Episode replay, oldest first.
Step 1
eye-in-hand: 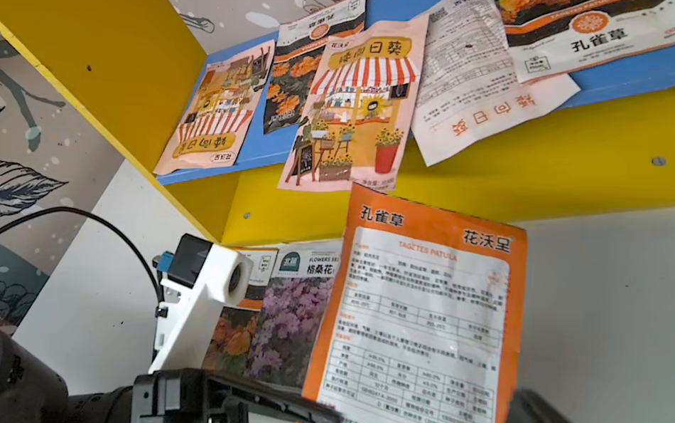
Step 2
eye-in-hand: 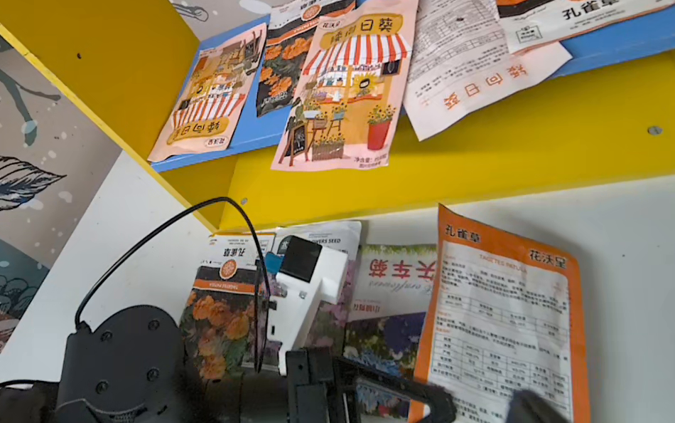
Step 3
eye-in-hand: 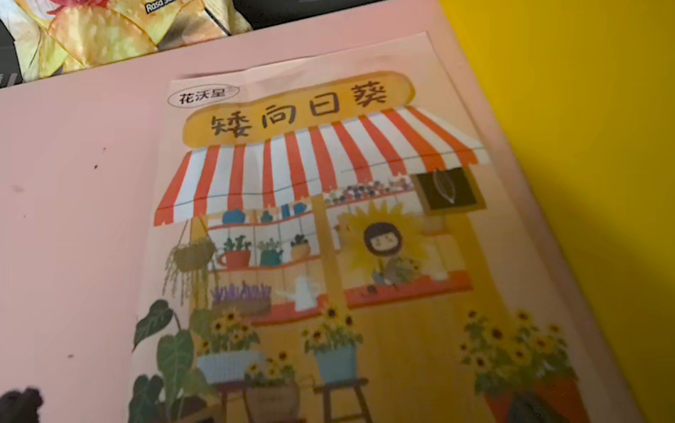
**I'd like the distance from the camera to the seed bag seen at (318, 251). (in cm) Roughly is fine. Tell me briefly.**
Somewhere near 14 cm.

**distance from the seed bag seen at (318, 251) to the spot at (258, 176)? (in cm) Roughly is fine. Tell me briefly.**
Roughly 4 cm in a straight line.

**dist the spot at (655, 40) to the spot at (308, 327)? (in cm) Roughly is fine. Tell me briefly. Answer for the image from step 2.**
roughly 28 cm

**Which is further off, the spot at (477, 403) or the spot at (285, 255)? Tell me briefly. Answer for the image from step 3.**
Looks like the spot at (285, 255).

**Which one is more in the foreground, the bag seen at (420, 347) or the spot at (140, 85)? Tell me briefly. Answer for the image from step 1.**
The nearer one is the bag seen at (420, 347).

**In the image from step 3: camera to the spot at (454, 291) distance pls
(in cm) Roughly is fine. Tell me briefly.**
Its depth is about 13 cm.

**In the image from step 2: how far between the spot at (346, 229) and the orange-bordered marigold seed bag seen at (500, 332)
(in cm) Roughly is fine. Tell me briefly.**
approx 18 cm

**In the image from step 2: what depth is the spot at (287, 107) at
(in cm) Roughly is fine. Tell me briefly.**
Somewhere near 45 cm.

